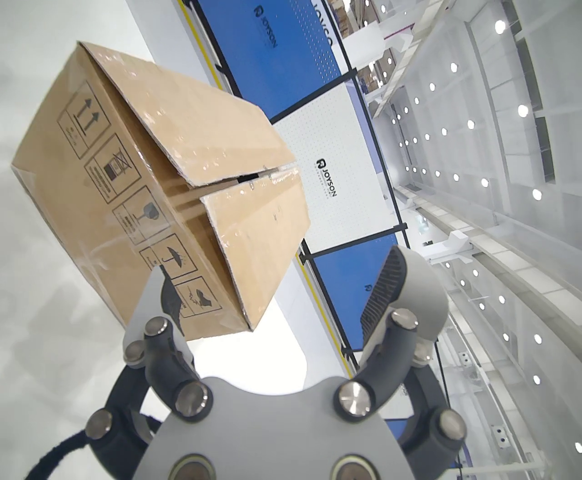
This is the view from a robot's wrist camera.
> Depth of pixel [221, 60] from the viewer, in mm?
2153 millimetres
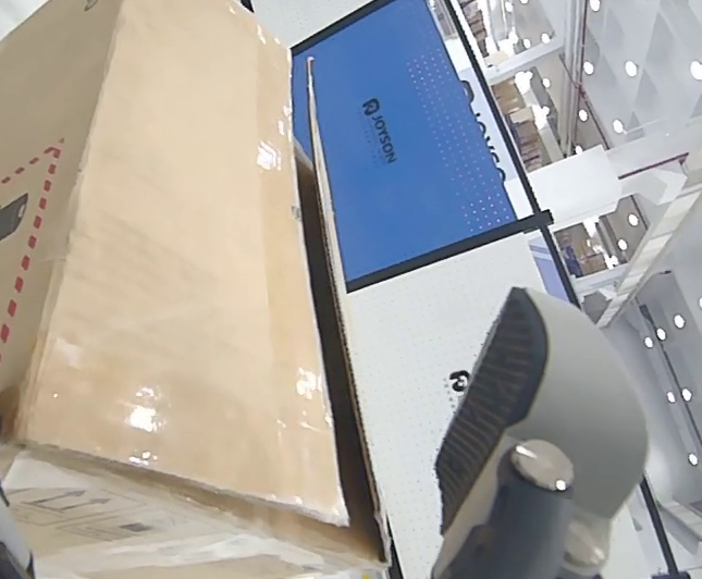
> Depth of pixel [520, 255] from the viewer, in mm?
2496 millimetres
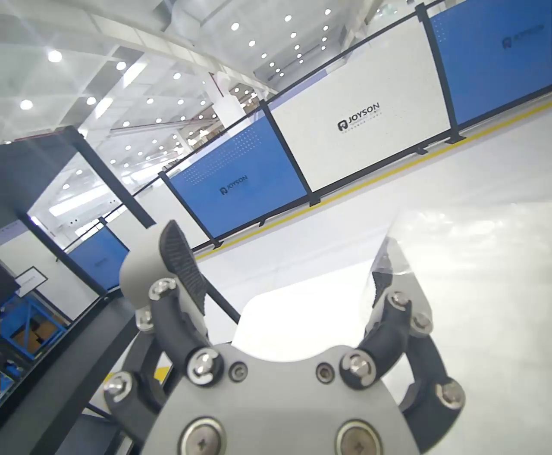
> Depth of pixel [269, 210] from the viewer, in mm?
2537 millimetres
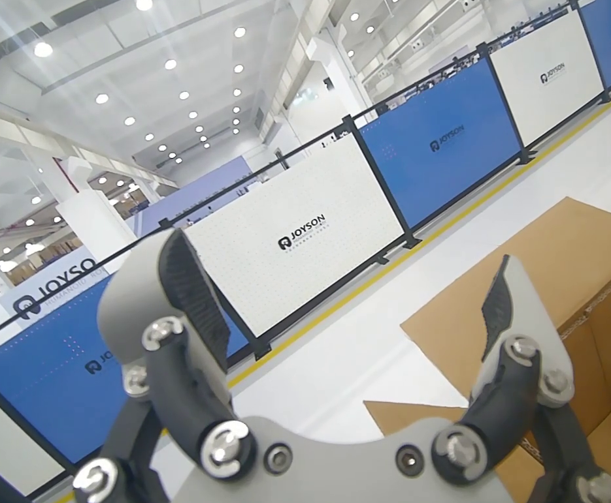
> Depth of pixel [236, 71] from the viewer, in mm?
11930 millimetres
